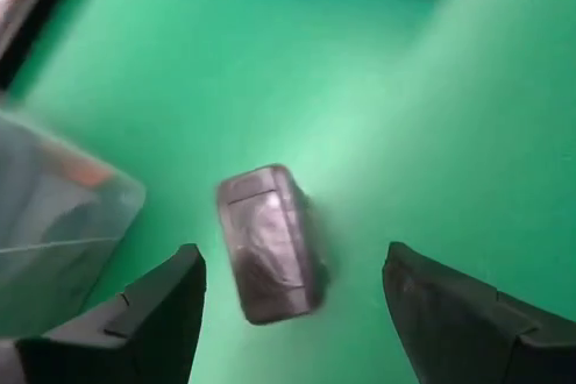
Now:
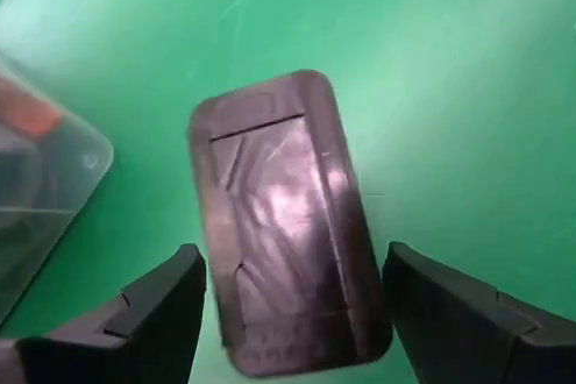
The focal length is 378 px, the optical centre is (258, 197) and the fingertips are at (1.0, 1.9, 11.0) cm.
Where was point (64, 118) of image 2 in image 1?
[111, 172]
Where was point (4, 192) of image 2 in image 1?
[79, 230]
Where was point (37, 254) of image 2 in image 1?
[94, 269]
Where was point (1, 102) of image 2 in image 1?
[67, 166]
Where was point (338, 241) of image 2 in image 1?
[298, 254]
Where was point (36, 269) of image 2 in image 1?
[92, 279]
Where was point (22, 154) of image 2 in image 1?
[89, 203]
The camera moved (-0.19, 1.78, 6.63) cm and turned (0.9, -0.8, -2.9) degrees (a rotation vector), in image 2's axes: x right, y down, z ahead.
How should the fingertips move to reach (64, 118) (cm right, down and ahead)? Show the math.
Same point in image 1: (111, 172)
Lens distortion: small
Without the rotation = (111, 172) rotated by (-0.9, 0.8, 2.9) degrees = (118, 171)
Parallax in x = 118 - 64 = 54 px
Pixels from centre = 118 - 258 = -140 px
Depth = (focal length * move right - pixels from centre * move ahead) / parallax = (378 * (-0.19) - (-140) * 6.63) / 54 = (-71.82 - (-928.2)) / 54 = 856.38 / 54 = 15.9 cm
Right of the camera = (x - centre x) * depth / focal length = (64 - 258) * 15.9 / 378 = -8.2 cm
Down from the camera = (y - centre y) * depth / focal length = (118 - 197) * 15.9 / 378 = -3.3 cm
Offset = (right, down, depth) - fingertips = (-8.2, -3.3, 15.9) - (1.0, 1.9, 11.0) = (-9.2, -5.2, 4.9) cm
Between the fingers? no
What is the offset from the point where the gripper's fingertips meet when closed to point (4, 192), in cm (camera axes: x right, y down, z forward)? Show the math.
Same point in image 1: (79, 230)
Lens distortion: small
Without the rotation = (79, 230) rotated by (-0.9, 0.8, 2.9) degrees = (84, 227)
Parallax in x = 84 - 4 = 80 px
Pixels from centre = 84 - 258 = -174 px
Depth = (focal length * move right - pixels from centre * move ahead) / parallax = (378 * (-0.19) - (-174) * 6.63) / 80 = (-71.82 - (-1153.62)) / 80 = 1081.8 / 80 = 13.5 cm
Right of the camera = (x - centre x) * depth / focal length = (4 - 258) * 13.5 / 378 = -9.1 cm
Down from the camera = (y - centre y) * depth / focal length = (192 - 197) * 13.5 / 378 = -0.2 cm
Offset = (right, down, depth) - fingertips = (-9.1, -0.2, 13.5) - (1.0, 1.9, 11.0) = (-10.1, -2.1, 2.5) cm
Between the fingers? no
